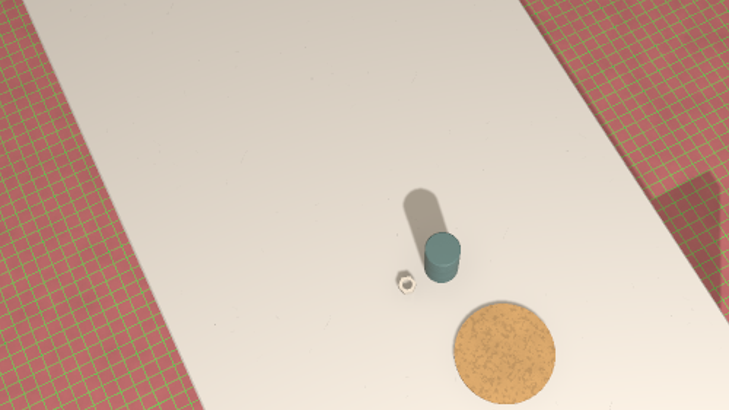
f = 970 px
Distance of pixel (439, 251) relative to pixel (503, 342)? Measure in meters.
0.115
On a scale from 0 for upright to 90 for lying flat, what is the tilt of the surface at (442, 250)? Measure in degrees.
90
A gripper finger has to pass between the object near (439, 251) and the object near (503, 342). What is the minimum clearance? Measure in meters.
0.042
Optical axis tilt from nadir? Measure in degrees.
21
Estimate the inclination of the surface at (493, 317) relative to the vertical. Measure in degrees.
90
